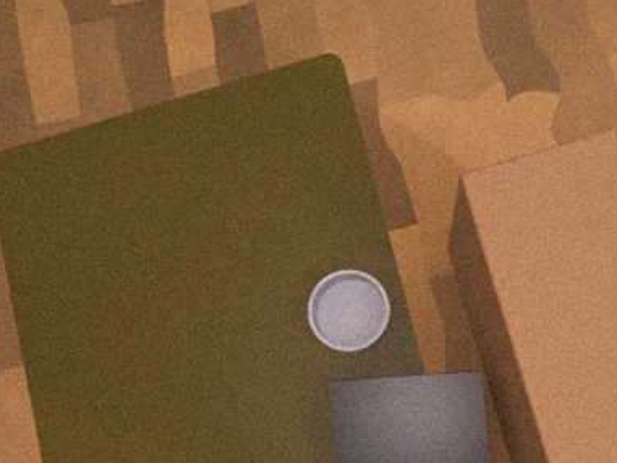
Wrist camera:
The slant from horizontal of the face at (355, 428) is 0 deg.
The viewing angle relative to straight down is 15 deg.
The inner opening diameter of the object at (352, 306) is 4 cm.
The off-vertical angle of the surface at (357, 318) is 90 deg.
